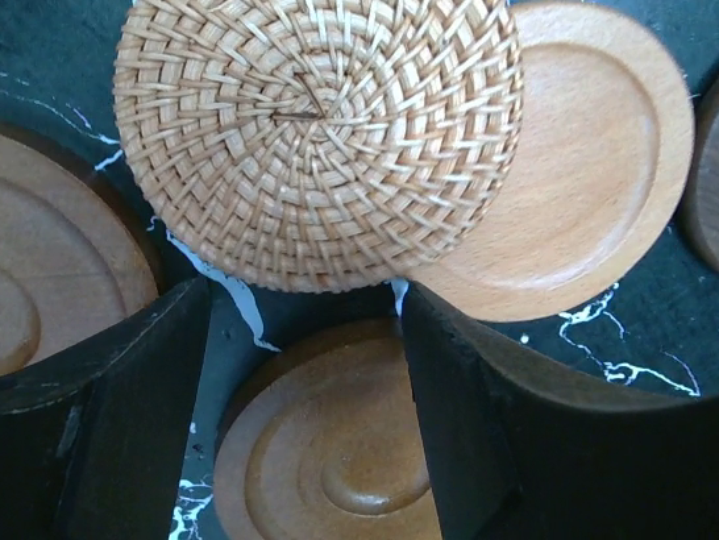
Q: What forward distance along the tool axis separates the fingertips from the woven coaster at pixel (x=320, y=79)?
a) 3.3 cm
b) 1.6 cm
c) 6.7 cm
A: b)
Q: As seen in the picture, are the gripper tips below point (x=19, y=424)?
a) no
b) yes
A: a)
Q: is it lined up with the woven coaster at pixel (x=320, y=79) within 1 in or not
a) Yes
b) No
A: b)
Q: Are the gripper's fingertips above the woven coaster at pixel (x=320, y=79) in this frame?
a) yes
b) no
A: b)
